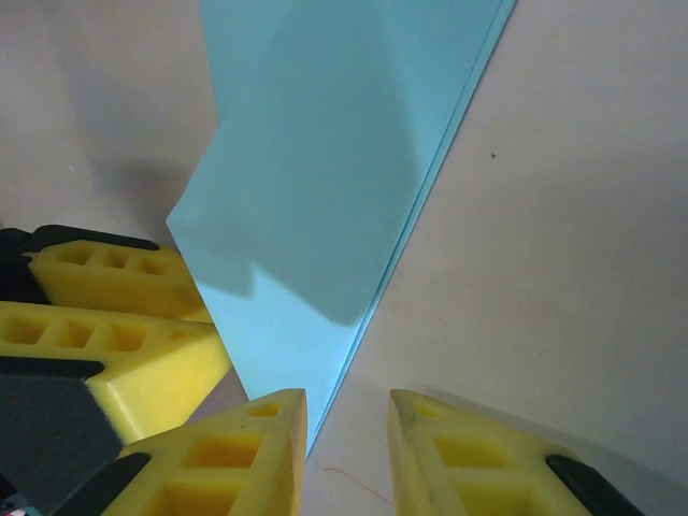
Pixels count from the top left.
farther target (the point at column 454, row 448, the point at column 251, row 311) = the point at column 251, row 311
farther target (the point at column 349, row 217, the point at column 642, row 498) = the point at column 349, row 217
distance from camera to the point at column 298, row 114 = 10 cm
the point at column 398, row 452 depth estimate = 8 cm
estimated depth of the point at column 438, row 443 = 7 cm
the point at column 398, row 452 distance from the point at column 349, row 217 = 5 cm
